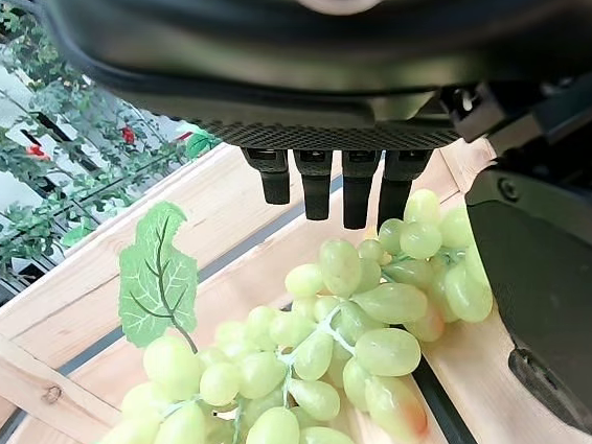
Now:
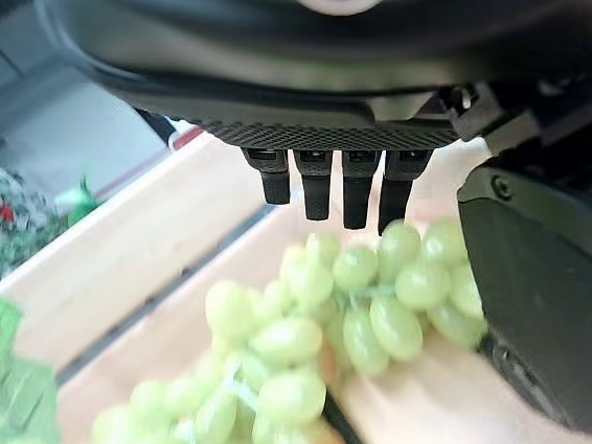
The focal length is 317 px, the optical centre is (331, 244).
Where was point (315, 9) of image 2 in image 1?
on the gripper
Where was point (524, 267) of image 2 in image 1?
on the gripper
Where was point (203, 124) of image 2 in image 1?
on the gripper
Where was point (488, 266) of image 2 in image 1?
on the gripper
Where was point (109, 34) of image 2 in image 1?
on the gripper
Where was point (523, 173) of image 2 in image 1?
on the gripper
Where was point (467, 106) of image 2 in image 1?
on the gripper
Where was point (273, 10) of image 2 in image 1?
on the gripper
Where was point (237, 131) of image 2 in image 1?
on the gripper
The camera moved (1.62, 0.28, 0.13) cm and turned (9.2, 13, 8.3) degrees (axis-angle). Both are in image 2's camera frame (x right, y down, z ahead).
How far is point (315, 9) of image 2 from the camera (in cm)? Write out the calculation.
In image 1: it moves with the camera, so can't triangulate
Estimated depth ~ 4.2 cm
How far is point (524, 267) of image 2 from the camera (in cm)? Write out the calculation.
In image 1: it moves with the camera, so can't triangulate
Estimated depth ~ 6.5 cm
